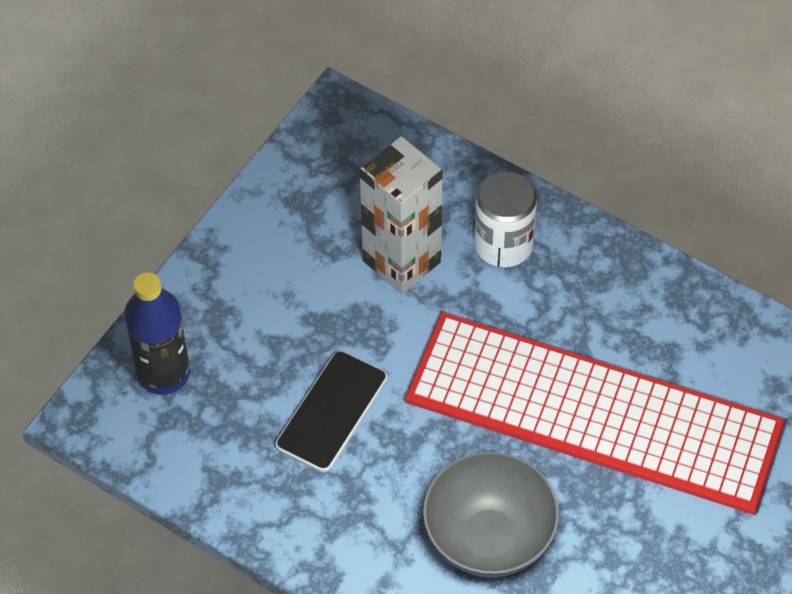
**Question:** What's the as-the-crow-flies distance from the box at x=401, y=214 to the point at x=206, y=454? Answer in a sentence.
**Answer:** Between the box at x=401, y=214 and the point at x=206, y=454, the distance is 0.37 metres.

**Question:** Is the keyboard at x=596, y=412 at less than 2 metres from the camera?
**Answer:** no

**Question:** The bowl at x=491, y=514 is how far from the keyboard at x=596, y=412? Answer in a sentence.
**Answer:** A string stretched from the keyboard at x=596, y=412 to the bowl at x=491, y=514 would measure 0.18 metres.

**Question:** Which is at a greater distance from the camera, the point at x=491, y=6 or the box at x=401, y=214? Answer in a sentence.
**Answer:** Out of the point at x=491, y=6 and the box at x=401, y=214, the one further from the camera is the point at x=491, y=6.

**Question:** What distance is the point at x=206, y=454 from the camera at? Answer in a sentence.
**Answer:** The picture puts the point at x=206, y=454 at a depth of 2.72 metres.

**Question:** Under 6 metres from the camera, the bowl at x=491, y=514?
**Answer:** yes

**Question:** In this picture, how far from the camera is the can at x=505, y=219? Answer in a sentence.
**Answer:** Seen from the camera, the can at x=505, y=219 lies at a depth of 2.76 metres.

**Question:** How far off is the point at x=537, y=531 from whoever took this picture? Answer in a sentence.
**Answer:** Looking through the camera, the point at x=537, y=531 is about 2.64 metres away.

